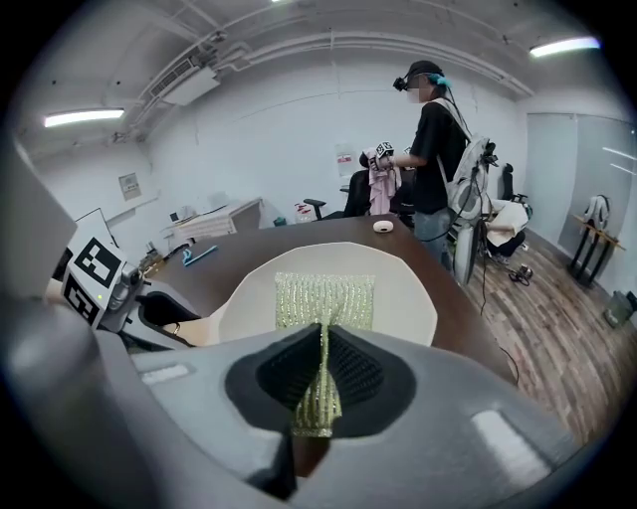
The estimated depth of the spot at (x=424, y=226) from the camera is 0.8 meters.
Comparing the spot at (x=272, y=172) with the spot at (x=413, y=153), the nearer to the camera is the spot at (x=413, y=153).
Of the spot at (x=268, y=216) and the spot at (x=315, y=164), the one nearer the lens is the spot at (x=315, y=164).
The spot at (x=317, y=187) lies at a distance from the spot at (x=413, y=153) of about 1.9 meters.
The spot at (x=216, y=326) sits 0.2 meters from the camera.
